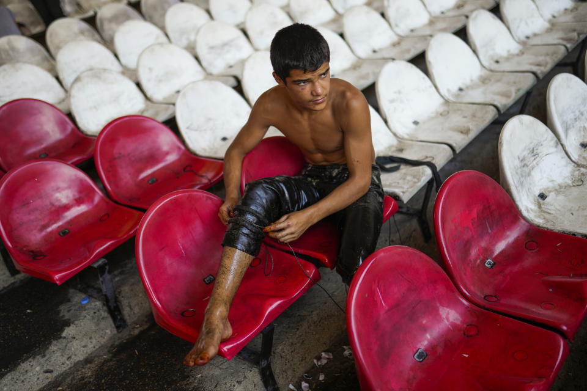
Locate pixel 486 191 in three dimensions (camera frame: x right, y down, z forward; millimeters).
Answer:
(784, -16, 1775)

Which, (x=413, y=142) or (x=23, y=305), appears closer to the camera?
(x=23, y=305)

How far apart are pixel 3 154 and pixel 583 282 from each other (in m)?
3.31

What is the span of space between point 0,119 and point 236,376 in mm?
2448

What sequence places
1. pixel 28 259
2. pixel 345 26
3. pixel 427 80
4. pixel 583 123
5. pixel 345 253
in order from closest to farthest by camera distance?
pixel 345 253 < pixel 28 259 < pixel 583 123 < pixel 427 80 < pixel 345 26

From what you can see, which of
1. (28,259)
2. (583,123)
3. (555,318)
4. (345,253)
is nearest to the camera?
(555,318)

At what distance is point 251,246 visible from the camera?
5.37 ft

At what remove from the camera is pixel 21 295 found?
242 centimetres

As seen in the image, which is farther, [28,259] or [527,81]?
[527,81]

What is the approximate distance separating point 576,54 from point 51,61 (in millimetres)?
5738

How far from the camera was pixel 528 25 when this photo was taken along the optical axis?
4.61m

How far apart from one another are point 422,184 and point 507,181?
470 millimetres

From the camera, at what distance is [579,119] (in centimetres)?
268

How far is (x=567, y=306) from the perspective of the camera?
1.48 m

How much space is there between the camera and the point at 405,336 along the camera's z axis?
136cm

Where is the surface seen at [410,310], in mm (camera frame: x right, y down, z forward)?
(373, 367, 1391)

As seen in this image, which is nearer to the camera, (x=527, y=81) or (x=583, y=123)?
(x=583, y=123)

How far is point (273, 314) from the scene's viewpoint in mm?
1573

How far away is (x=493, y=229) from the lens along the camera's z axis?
179 cm

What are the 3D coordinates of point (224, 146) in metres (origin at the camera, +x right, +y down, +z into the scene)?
(-0.48, -0.34, 3.03)

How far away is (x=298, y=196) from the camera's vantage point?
200 centimetres

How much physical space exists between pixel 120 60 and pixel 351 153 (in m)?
3.51

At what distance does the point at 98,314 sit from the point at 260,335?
0.87 metres
